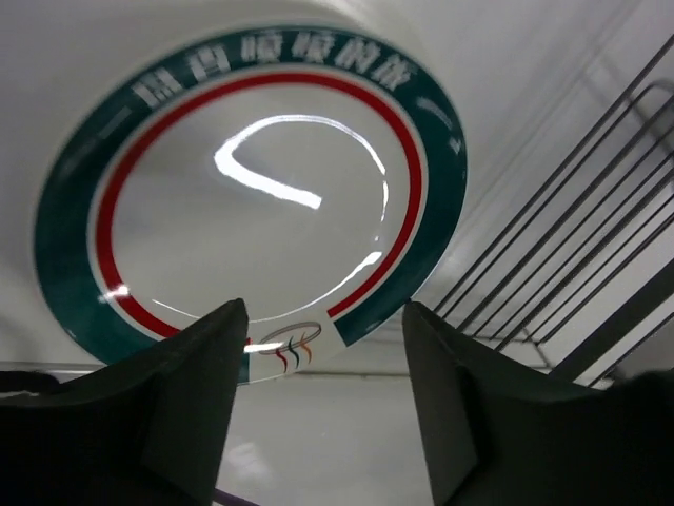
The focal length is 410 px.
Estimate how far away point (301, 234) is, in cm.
21.2
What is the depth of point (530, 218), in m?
0.296
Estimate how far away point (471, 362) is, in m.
0.084
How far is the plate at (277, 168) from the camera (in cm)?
19.1
